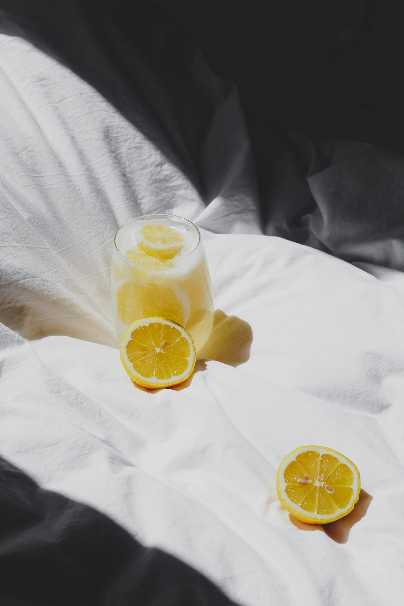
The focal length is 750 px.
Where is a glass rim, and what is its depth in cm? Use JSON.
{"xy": [154, 217], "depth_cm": 63.7}
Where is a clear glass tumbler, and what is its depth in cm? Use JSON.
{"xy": [162, 275], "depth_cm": 57.4}
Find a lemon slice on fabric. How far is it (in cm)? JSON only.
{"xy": [317, 484], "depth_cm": 50.7}
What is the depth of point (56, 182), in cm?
68.5
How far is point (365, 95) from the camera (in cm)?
77.9
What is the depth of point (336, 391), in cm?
56.2
